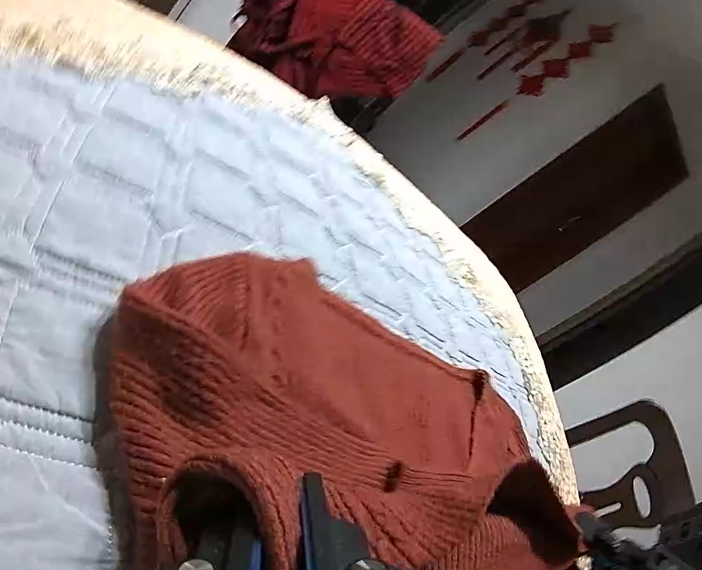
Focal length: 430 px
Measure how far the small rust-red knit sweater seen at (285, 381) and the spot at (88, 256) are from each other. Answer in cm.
around 9.3 centimeters
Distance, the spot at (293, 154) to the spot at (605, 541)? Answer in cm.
around 38.1 centimeters
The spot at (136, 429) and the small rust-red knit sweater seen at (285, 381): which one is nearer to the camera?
the spot at (136, 429)
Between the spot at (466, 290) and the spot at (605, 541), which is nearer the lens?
the spot at (605, 541)
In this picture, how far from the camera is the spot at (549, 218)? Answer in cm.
around 266.3 centimeters
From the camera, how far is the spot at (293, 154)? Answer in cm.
around 34.4 centimeters
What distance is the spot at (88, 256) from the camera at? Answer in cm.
around 14.7 centimeters
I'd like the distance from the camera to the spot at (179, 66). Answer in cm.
around 30.4 centimeters
